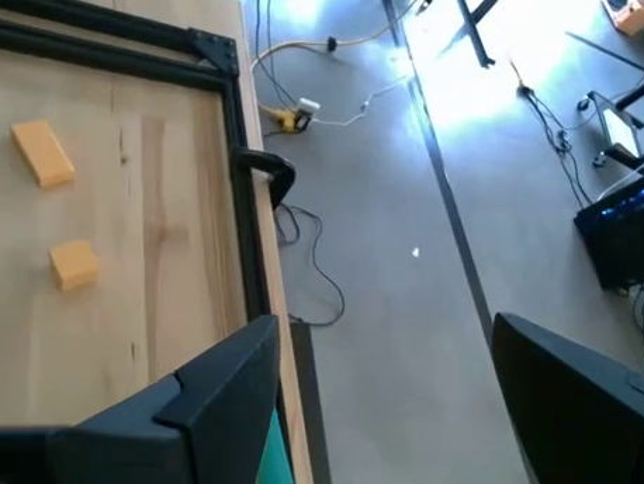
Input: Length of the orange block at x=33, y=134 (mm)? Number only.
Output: 63
